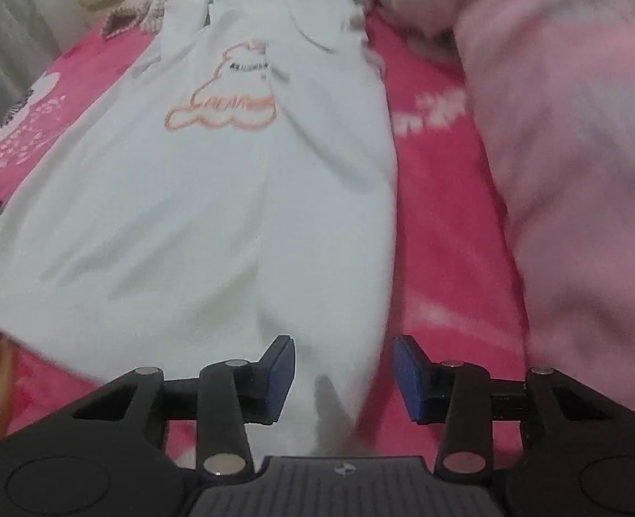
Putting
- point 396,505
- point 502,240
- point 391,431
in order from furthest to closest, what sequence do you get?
point 502,240
point 391,431
point 396,505

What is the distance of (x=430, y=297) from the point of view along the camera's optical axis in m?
0.24

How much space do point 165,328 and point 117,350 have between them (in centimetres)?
4.6

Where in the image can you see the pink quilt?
(623, 116)

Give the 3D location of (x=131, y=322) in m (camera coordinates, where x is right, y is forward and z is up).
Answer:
(-0.144, 0.292, -0.049)

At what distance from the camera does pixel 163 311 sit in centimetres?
28.8

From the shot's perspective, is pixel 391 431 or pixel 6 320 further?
pixel 6 320

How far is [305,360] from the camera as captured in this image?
225 mm

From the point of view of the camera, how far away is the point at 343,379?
0.697 ft

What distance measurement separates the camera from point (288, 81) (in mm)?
378

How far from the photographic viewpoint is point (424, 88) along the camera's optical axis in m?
0.35

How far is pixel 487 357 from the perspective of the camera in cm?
20.9

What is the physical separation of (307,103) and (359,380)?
24.3 centimetres

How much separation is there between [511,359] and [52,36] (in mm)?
1874

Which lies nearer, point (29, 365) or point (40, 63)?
point (29, 365)

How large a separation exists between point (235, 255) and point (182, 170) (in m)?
0.13

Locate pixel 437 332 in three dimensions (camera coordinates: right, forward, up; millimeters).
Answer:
(68, 224, -42)

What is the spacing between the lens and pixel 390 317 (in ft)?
0.77
